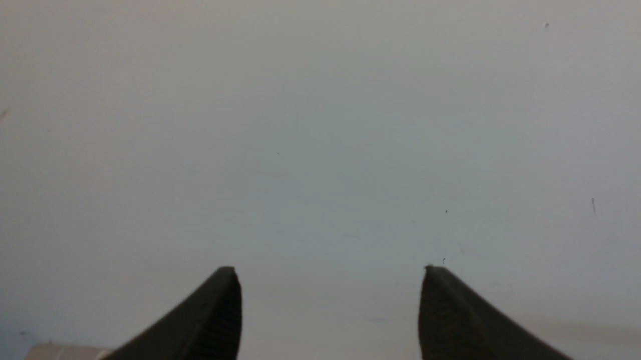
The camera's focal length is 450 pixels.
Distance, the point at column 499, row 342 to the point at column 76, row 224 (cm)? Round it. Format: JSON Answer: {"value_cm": 44}
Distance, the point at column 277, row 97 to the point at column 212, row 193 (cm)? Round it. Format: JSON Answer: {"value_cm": 11}
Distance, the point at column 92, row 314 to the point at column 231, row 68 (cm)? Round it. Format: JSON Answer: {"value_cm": 31}
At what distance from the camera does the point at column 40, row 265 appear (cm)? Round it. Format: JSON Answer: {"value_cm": 46}
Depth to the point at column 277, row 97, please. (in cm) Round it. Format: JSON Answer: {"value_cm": 35}
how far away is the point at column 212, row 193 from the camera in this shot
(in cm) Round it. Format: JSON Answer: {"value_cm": 39}
